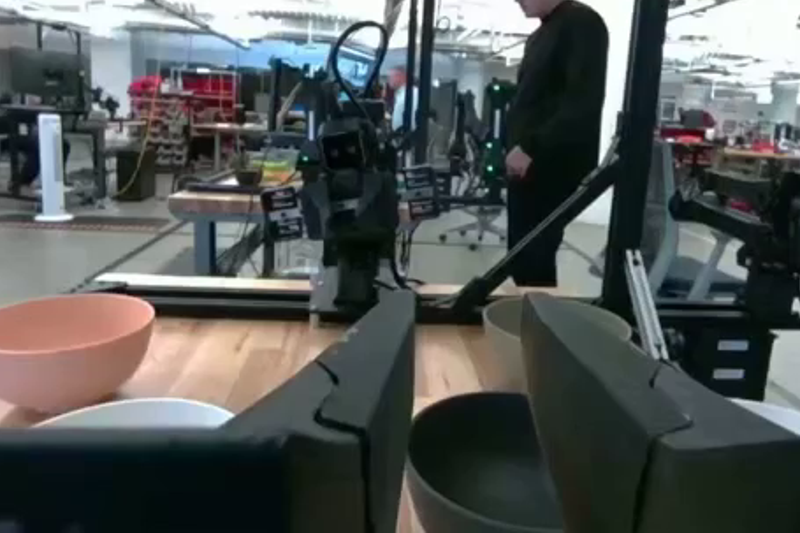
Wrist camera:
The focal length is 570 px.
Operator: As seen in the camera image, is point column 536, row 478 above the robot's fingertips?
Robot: No.
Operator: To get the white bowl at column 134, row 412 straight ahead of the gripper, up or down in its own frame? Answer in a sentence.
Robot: In the gripper's frame, pointing straight at the white bowl at column 134, row 412 requires the gripper to move down.
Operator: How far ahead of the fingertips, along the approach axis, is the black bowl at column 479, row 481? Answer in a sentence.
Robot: In the gripper's forward direction, the gap from the tips to the black bowl at column 479, row 481 measures 23.1 cm.
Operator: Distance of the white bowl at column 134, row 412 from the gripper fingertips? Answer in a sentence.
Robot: The distance separating the white bowl at column 134, row 412 from the fingertips is 36.0 cm.
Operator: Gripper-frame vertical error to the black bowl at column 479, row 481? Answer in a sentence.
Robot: The TCP, moving up or down in gripper coordinates to center on the black bowl at column 479, row 481, needs to go 26.7 cm down.
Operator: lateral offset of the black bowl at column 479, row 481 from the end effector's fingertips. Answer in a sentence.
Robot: The off-center distance of the black bowl at column 479, row 481 from the gripper centerline is 2.8 cm to the right.
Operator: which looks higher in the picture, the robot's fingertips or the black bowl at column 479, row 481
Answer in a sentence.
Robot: In the picture, the robot's fingertips appear higher than the black bowl at column 479, row 481.
